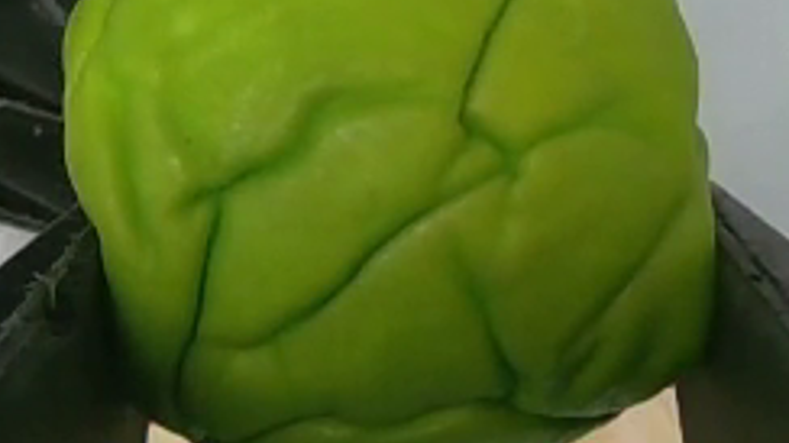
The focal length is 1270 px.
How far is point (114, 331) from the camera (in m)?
0.120
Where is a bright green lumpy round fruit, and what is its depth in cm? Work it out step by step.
Pixel: (389, 172)
Edge pixels: (96, 228), (703, 135)
Size in pixels = √((703 - 96)² + (228 - 135)²) = 614 px
Actual size ≈ 5.8 cm
Depth = focal length · actual size / size in pixels = 1270 · 5.8 / 614 = 12.0 cm
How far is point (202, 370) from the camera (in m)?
0.113
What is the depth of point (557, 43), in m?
0.115
